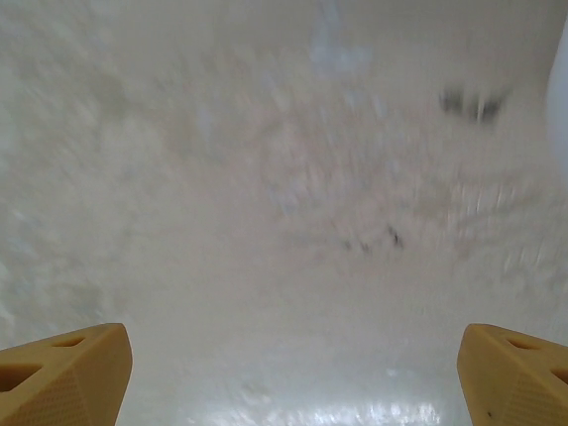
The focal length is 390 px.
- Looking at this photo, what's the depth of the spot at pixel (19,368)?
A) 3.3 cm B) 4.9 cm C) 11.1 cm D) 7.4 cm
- D) 7.4 cm
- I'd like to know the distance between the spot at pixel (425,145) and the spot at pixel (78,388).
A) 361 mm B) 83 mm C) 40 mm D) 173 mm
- D) 173 mm
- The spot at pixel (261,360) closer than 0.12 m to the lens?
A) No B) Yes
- A) No
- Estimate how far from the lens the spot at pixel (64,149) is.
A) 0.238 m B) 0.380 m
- A) 0.238 m
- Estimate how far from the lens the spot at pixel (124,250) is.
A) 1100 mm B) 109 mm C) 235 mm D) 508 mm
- C) 235 mm
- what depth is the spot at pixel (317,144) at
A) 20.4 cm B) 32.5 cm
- A) 20.4 cm
